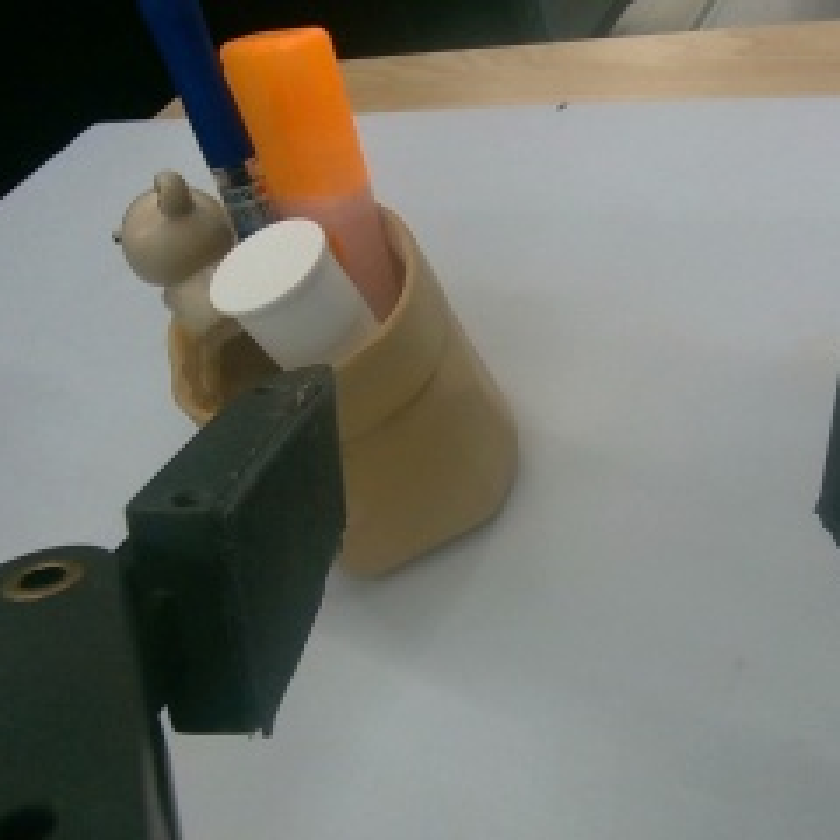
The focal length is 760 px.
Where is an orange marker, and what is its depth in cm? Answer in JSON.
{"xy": [299, 148], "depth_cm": 17.5}
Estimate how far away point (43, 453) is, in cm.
31.1
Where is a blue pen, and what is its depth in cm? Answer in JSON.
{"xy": [190, 78], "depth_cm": 16.9}
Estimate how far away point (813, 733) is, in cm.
15.9
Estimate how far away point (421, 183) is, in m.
0.35
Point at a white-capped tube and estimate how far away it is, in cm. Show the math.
Position in the image: (281, 292)
Edges: (243, 328), (342, 269)
Size in pixels = √((342 − 243)² + (328 − 269)²) = 115 px
Real size ≈ 2.3 cm
Depth = focal length × real size / size in pixels = 760 × 2.3 / 115 = 15.2 cm
